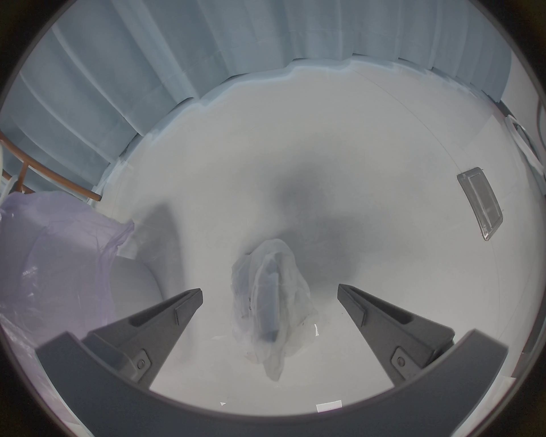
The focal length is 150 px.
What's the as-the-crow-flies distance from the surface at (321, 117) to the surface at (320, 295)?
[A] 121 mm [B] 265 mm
[B] 265 mm
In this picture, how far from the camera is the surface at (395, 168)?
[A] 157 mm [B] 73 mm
[A] 157 mm
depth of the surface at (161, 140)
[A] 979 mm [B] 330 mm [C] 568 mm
[B] 330 mm
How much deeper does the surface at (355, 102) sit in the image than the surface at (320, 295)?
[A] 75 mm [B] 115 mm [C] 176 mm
[A] 75 mm
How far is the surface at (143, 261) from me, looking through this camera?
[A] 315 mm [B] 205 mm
[B] 205 mm
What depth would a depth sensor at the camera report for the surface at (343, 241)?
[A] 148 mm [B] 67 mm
[A] 148 mm
